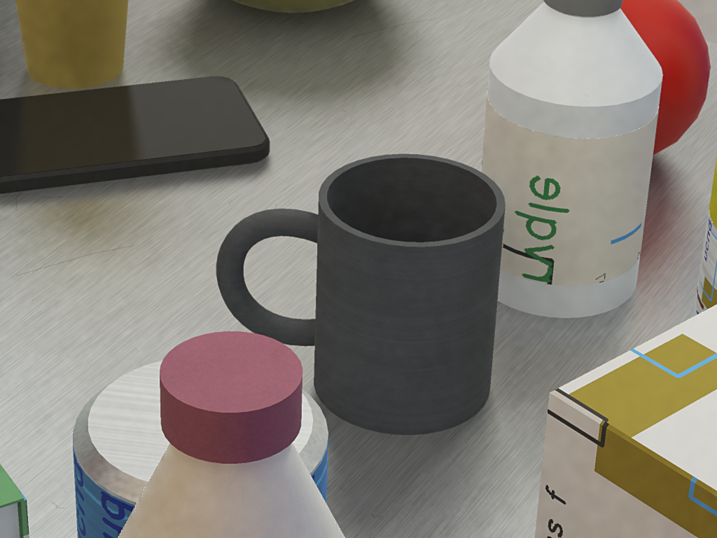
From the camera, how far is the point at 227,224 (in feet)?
2.755

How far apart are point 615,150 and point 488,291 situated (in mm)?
87

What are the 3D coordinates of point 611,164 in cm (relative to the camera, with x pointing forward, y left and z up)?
(75.4, -9.5, 3.9)

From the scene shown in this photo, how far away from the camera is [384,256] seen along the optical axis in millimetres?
680

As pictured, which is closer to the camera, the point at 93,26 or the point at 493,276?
the point at 493,276

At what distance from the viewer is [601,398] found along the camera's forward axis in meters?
0.456

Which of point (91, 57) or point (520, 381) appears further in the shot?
point (91, 57)

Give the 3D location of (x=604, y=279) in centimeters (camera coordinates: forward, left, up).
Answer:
(78.2, -9.6, -0.4)

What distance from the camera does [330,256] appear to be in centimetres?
69.6

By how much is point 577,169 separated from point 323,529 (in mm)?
343

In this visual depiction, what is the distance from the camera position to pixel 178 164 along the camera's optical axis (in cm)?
87.3

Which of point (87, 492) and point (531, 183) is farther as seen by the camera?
point (531, 183)

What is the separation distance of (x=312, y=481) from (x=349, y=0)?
60.2 cm

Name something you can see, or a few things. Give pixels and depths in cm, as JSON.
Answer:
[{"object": "mug", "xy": [388, 295], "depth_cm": 68.7}]

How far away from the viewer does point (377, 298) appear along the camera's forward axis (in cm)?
68.9

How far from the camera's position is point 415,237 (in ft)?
2.451

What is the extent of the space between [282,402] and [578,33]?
0.362 m

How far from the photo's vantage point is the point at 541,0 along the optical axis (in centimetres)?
104.6
